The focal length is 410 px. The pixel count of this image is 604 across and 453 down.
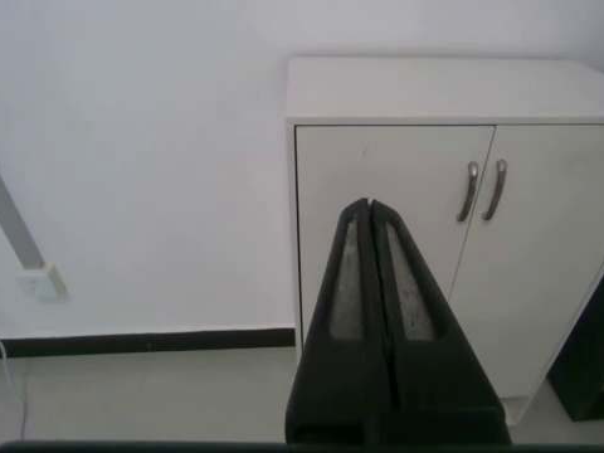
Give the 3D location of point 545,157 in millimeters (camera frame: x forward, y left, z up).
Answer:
(530, -327, 92)

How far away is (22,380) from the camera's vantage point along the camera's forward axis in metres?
1.13

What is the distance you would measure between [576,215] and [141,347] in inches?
42.30

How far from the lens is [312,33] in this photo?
2.315ft

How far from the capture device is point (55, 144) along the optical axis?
817 mm

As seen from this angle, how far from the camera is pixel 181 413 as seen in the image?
1.05 metres

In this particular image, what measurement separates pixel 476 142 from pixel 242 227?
0.56m

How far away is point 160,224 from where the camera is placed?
931 millimetres

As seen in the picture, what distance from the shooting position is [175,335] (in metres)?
1.13

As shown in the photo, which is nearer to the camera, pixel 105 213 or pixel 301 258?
pixel 301 258

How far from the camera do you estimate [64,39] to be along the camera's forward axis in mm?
712

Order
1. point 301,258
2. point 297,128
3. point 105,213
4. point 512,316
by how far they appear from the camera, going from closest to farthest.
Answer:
point 297,128 → point 301,258 → point 512,316 → point 105,213

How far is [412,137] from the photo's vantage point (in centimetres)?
50.1

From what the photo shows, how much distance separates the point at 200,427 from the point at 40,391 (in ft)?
1.42

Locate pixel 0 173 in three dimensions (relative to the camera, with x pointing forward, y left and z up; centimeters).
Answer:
(85.2, 58.1, 10.3)

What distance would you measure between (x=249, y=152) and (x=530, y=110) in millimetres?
509

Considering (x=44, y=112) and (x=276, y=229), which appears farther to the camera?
(x=276, y=229)

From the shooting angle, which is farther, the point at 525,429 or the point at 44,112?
the point at 525,429

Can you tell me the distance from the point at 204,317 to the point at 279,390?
275 millimetres

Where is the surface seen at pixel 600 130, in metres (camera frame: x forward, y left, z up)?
(0.510, -0.391, 0.126)

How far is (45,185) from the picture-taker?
870 millimetres

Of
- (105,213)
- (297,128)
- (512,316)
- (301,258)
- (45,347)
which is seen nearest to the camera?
(297,128)

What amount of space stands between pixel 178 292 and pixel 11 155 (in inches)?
17.48
